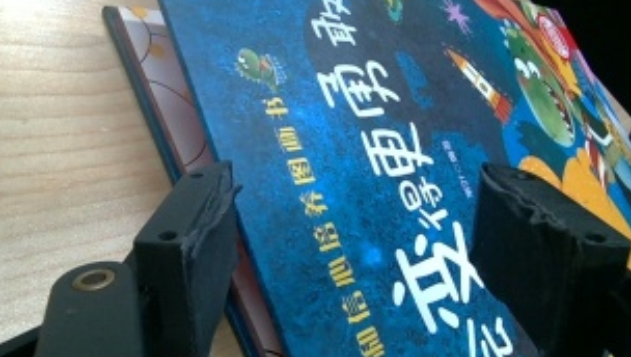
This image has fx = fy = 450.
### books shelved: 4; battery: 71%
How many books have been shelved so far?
So far, 4 books have been shelved.

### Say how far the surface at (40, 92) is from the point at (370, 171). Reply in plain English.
Best guess: 3.9 inches.

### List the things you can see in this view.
There is an illustrated book with a blue cover, what looks like another book beneath it, a light wooden surface and two black gripper fingers.

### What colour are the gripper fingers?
Black.

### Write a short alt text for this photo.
A robot gripper's black fingers are held over a colourful children's picture book with Chinese writing on its cover.

